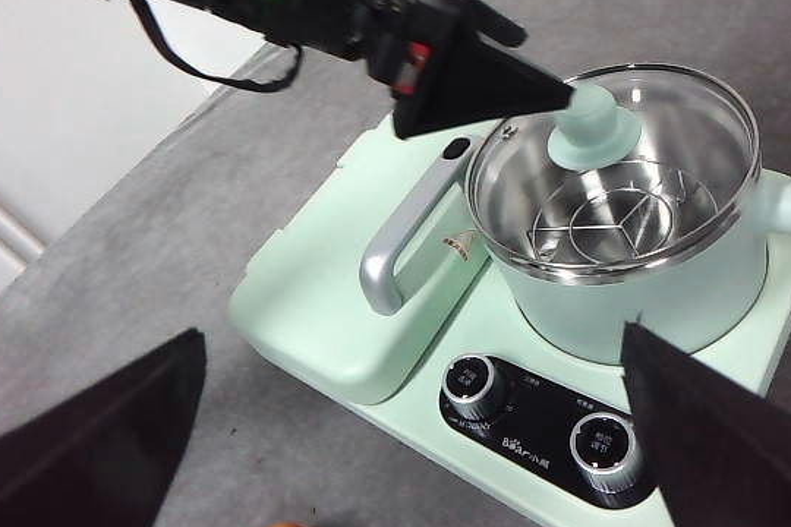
Input: Determine whether the knob at <604, 448> or the lid at <637, 199> is closer to the gripper's fingertip.
Output: The knob.
